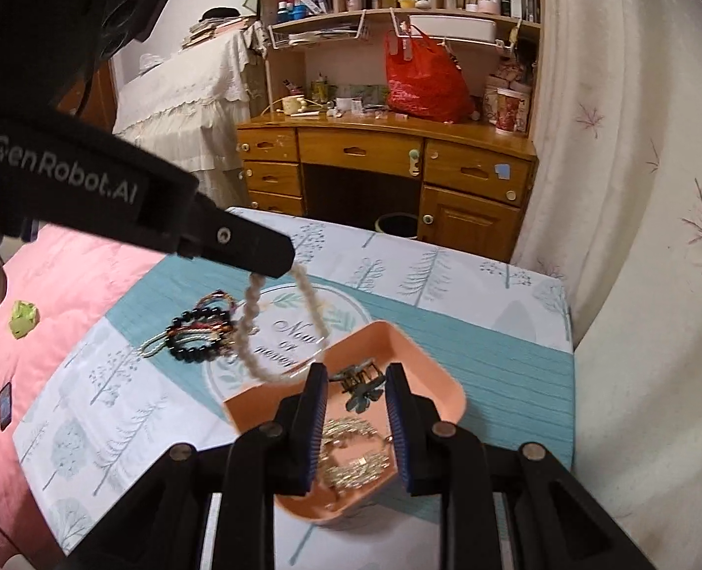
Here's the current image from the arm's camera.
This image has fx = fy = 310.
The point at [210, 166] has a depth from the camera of 48 inches.
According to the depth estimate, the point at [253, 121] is 46 inches from the camera.
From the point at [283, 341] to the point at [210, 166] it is 48 inches.
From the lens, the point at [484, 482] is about 2 inches away.
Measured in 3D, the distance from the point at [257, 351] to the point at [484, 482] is 12 inches.
